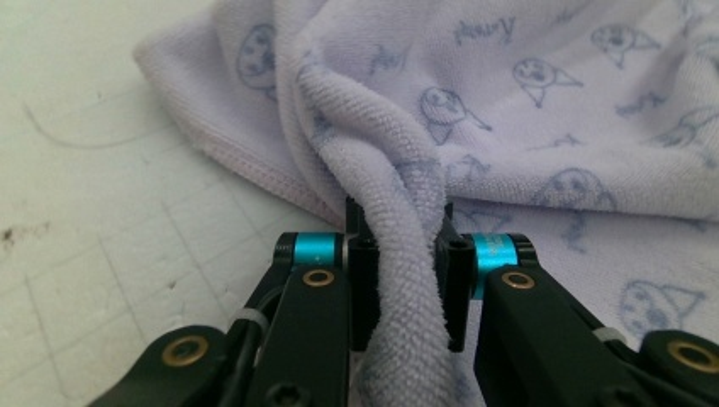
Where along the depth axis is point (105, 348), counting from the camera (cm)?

9.5

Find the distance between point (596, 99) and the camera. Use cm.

14.8

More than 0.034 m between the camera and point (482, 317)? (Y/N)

Y.

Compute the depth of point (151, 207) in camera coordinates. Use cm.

11.7

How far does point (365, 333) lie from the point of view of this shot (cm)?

8.0

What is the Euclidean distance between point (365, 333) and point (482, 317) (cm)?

2.5

